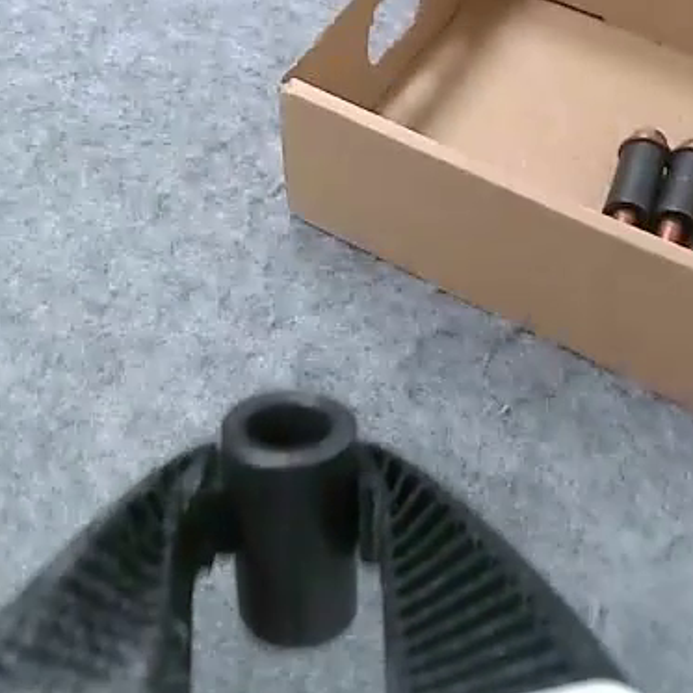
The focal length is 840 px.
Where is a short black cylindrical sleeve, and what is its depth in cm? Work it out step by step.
Location: (290, 530)
Opposite edges: (288, 392), (288, 645)
Size in pixels = 645 - 392 = 253 px
Real size ~ 3.9 cm
Depth = focal length * real size / size in pixels = 840 * 3.9 / 253 = 12.9 cm
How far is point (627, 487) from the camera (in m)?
0.272
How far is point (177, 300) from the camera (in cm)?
31.1
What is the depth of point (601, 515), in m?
0.267
